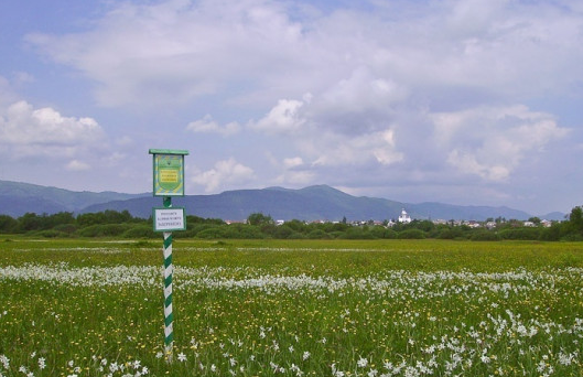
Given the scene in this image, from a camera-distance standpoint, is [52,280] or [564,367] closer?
[564,367]

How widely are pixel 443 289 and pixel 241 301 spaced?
635cm

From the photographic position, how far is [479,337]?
8.90 m

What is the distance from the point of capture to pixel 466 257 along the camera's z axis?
3249 cm

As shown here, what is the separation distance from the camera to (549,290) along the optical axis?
14971 mm

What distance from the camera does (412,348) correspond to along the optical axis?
8.45 metres

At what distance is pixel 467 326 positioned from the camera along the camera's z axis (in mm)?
10035

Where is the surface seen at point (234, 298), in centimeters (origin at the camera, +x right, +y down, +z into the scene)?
(-154, 296, 1395)

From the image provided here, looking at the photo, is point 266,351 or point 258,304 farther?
point 258,304

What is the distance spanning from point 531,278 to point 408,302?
8.61 m

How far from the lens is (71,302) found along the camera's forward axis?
13.4 metres

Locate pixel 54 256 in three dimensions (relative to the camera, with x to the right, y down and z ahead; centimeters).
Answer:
(-1452, 417, 3207)

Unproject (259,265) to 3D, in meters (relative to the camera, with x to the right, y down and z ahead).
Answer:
(-1.55, 3.72, 25.14)

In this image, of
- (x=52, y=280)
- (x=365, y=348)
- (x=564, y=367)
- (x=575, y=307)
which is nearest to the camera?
(x=564, y=367)

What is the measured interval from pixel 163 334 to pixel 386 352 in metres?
4.43

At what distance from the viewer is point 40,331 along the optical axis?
10018 millimetres

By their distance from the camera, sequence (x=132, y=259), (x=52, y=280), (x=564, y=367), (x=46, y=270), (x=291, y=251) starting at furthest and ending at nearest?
(x=291, y=251)
(x=132, y=259)
(x=46, y=270)
(x=52, y=280)
(x=564, y=367)

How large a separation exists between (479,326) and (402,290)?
201 inches

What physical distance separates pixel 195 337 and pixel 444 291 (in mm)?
8085

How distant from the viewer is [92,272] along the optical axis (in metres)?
20.5

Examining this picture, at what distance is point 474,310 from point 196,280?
957 centimetres

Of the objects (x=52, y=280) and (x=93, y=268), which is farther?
(x=93, y=268)

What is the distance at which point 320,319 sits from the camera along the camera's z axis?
10.7 meters
